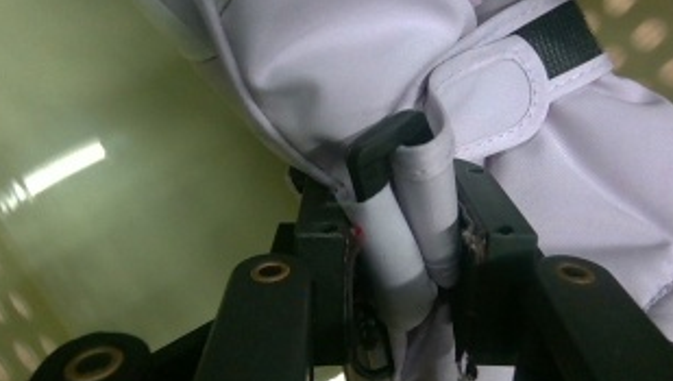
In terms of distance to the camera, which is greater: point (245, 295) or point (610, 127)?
point (610, 127)
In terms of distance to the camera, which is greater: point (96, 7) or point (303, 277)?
point (96, 7)
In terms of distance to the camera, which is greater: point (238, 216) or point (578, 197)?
point (238, 216)
